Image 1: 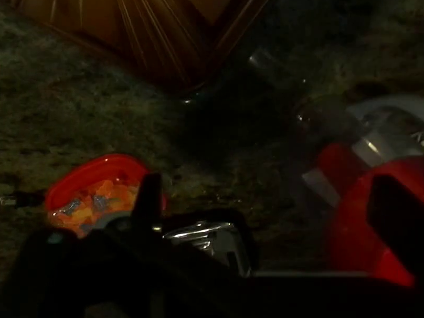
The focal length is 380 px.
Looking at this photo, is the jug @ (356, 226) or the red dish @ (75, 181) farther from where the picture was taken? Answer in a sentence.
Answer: That would be the red dish.
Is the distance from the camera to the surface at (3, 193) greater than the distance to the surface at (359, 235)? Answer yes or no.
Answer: Yes.
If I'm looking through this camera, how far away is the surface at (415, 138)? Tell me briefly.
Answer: About 460 mm from the camera.
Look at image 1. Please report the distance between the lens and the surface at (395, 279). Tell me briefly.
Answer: 408 mm from the camera.
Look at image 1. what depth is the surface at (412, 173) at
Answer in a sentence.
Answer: The surface at (412, 173) sits about 417 mm away.
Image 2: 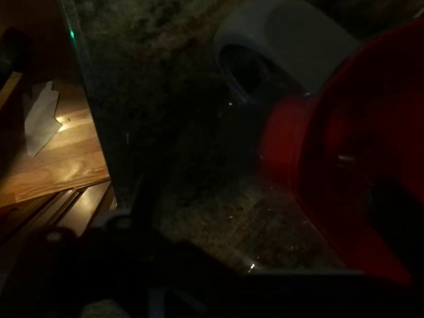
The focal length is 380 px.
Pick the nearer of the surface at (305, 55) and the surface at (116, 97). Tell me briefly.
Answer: the surface at (305, 55)
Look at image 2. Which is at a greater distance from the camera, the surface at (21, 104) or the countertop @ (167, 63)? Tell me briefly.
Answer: Farther: the surface at (21, 104)
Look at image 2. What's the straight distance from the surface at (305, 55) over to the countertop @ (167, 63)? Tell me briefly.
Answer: Approximately 247 mm.
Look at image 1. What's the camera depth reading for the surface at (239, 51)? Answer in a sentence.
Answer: I'd say 506 mm.
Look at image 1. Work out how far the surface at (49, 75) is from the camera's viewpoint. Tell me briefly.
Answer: Close to 446 mm.
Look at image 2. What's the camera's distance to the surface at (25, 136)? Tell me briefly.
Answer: Maybe 1268 mm.
